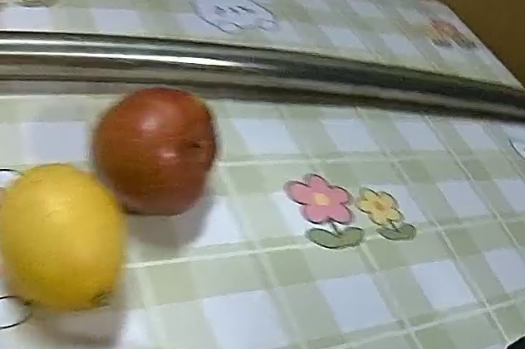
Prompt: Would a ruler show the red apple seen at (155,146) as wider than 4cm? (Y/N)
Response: Y

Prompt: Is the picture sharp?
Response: No, it's somewhat blurry and low in detail.

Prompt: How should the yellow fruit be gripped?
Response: Grip it gently around its sides so it doesn't bruise or roll away.

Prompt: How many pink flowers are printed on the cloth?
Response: One

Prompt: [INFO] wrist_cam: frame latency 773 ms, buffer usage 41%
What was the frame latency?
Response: 773 ms

